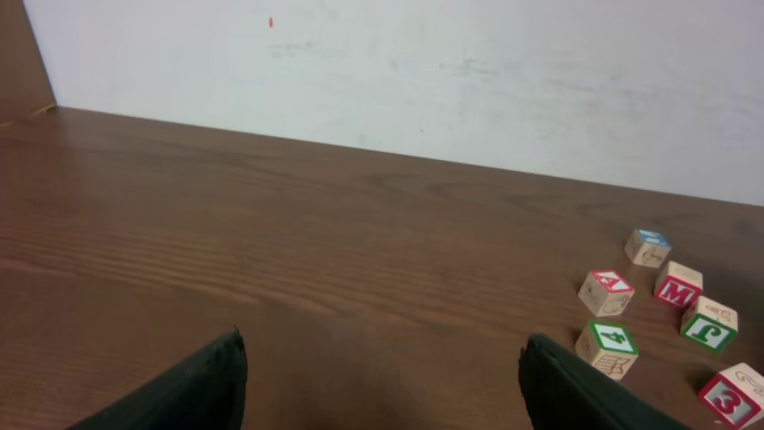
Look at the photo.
Measured along the approach axis, the fingertips are short of the blue-faced cube seen at (648, 245) by 29.2 centimeters.
The fingertips would draw level with the green-faced cube seen at (709, 320) after a forward move of 18.6 centimeters.
I need to move sideways to line up with the blue-faced cube seen at (648, 245), and the move is 28.7 centimeters to the right.
